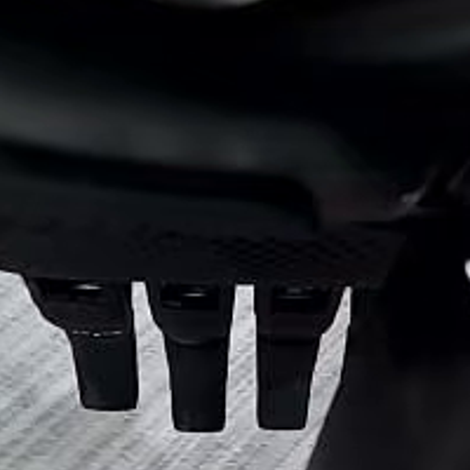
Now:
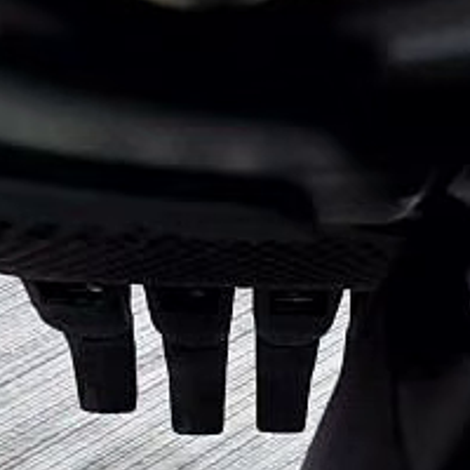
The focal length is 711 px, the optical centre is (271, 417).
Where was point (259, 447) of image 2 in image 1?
hidden
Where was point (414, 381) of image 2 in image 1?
on the gripper
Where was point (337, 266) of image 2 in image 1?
on the gripper
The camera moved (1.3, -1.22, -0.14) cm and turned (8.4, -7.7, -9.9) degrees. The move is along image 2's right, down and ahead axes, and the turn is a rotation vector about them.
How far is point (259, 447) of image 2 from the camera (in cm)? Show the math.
Same point in image 1: hidden, so can't triangulate
Depth ≈ 61.5 cm
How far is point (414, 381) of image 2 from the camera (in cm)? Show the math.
Same point in image 1: it moves with the camera, so can't triangulate
Depth ≈ 7.7 cm
